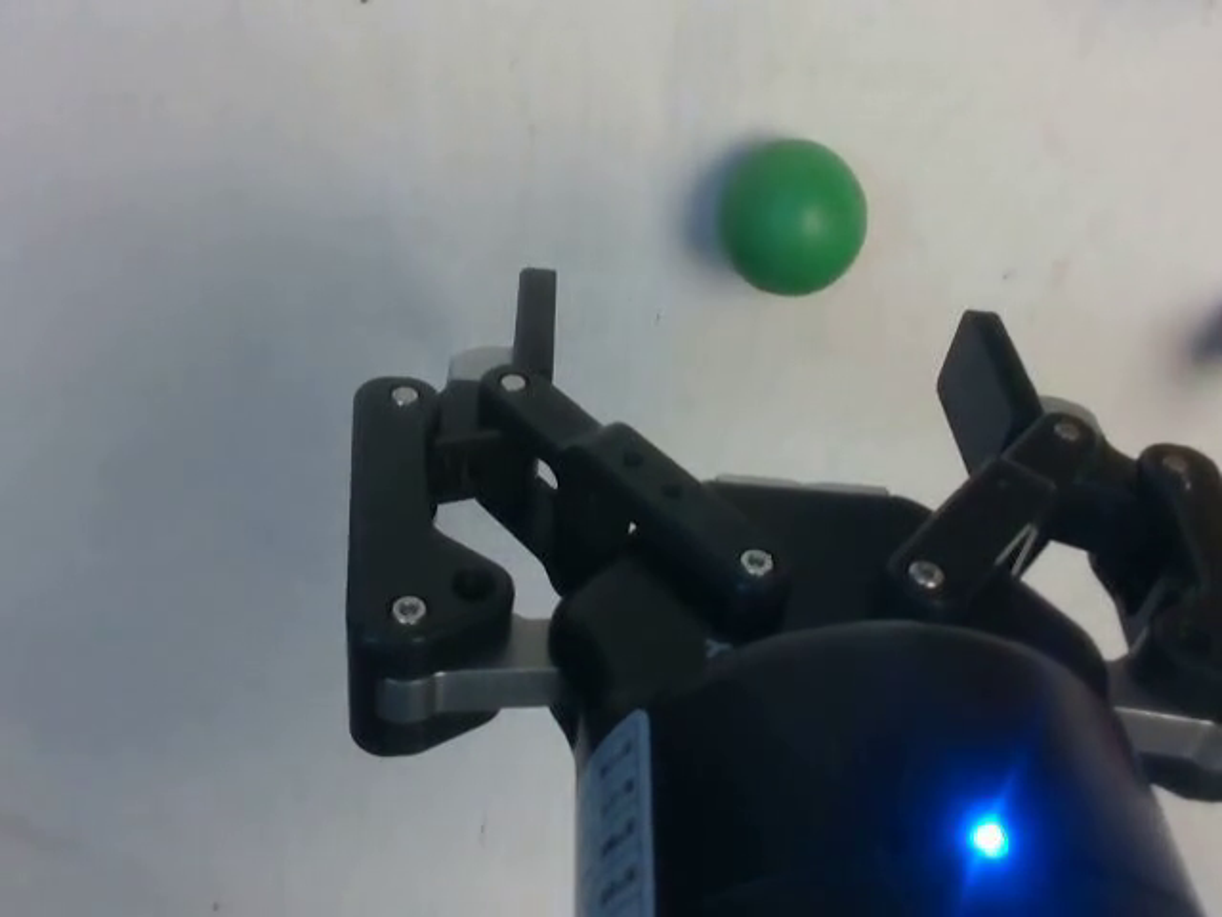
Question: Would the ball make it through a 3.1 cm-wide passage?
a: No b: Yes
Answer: a: No

